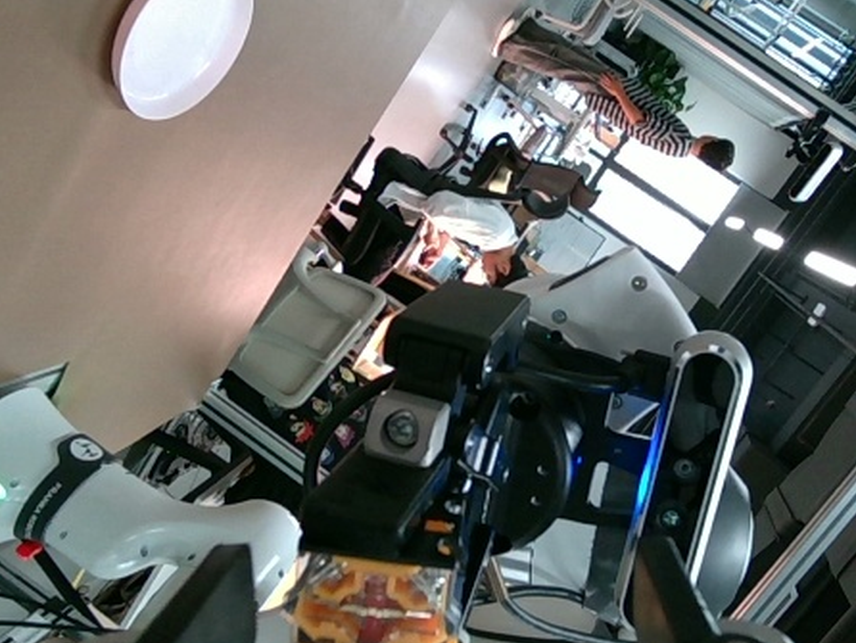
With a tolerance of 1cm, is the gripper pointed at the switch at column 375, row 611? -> nope
